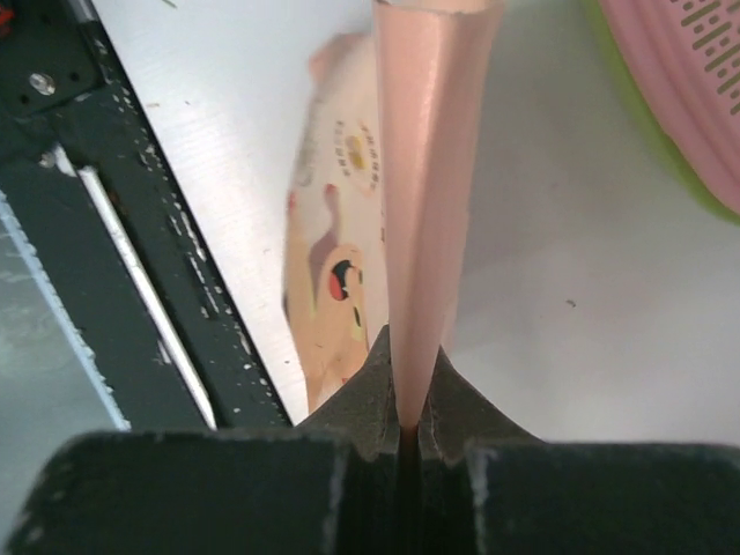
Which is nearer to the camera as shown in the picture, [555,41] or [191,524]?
[191,524]

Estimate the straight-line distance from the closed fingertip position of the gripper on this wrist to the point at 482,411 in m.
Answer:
0.07

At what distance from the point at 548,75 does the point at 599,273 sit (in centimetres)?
15.0

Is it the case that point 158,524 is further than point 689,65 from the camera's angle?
No

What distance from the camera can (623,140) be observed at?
34.6 cm

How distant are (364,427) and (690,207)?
1.215ft

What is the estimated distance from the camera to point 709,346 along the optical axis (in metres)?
0.37

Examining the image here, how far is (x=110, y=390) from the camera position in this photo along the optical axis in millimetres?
416

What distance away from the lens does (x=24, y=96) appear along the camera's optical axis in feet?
1.23

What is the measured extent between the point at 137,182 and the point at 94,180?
31 millimetres

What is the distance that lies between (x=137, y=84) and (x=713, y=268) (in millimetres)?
449

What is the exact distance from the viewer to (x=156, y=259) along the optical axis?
0.40 m

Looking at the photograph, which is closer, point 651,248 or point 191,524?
point 191,524

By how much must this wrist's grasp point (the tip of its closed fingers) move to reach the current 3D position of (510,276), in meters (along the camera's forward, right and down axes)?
(0.224, 0.095, -0.017)

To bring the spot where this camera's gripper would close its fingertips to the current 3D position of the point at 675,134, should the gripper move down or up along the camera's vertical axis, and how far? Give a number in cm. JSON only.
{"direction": "up", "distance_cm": 9.7}

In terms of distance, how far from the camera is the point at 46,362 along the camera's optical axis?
0.42 meters

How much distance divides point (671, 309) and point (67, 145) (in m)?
0.47

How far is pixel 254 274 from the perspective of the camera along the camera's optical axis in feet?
1.28

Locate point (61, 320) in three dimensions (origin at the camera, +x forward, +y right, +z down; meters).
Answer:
(0.407, -0.238, 0.034)

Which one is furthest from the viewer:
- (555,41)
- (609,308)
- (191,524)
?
(609,308)

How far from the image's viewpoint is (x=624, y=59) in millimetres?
264

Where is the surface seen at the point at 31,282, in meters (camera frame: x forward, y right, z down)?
(0.403, -0.258, 0.004)

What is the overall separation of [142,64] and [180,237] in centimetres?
12.5

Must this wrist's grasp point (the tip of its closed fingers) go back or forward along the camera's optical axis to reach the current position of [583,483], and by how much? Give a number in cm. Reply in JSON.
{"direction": "back", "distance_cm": 11.8}

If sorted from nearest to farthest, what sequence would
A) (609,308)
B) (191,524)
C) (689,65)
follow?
(191,524)
(689,65)
(609,308)

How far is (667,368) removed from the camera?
0.38m

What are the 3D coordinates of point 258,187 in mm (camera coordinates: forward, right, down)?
(378, -82, -66)
